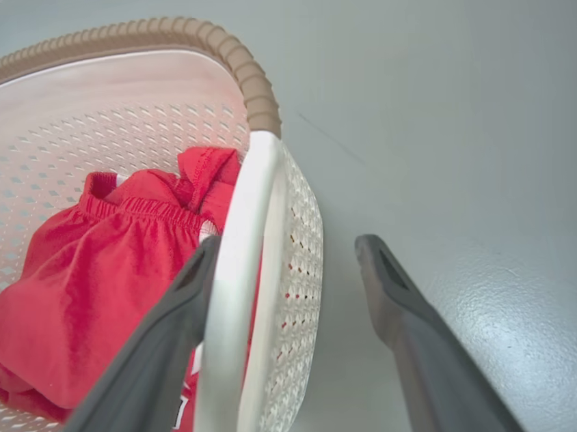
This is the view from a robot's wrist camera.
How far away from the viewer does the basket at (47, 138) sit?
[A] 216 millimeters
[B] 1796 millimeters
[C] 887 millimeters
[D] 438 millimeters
[A]
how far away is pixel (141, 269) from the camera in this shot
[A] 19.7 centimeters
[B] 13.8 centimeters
[A]
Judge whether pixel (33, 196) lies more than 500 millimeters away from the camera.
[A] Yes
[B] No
[B]
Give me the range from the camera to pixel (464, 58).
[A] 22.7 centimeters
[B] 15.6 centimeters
[A]
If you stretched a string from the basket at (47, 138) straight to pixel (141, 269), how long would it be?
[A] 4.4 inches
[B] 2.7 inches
[A]
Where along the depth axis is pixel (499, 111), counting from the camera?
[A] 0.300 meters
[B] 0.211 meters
[B]
